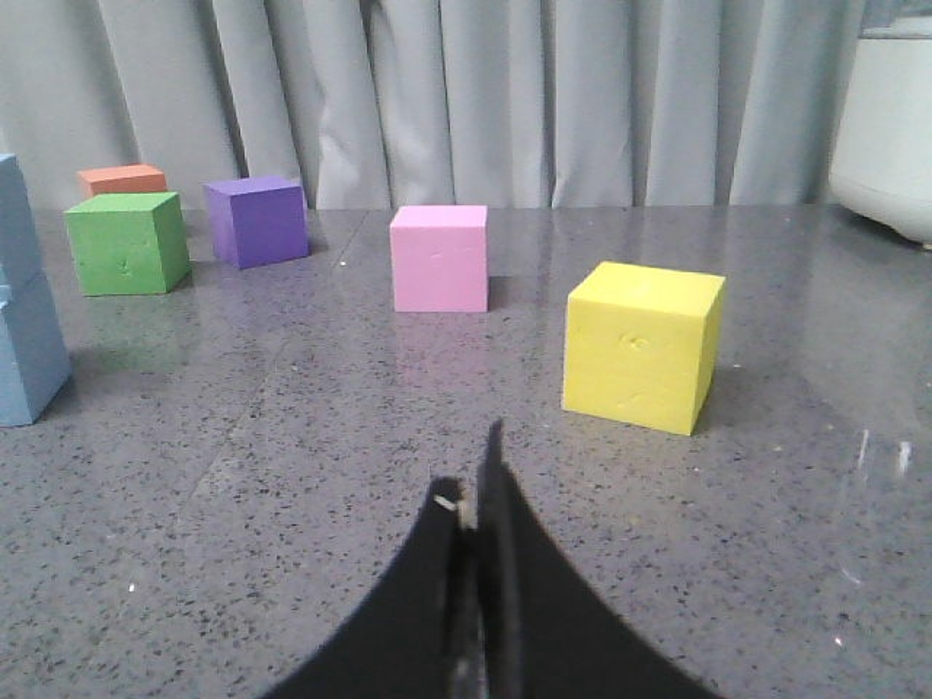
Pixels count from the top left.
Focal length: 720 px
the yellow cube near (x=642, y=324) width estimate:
68 mm
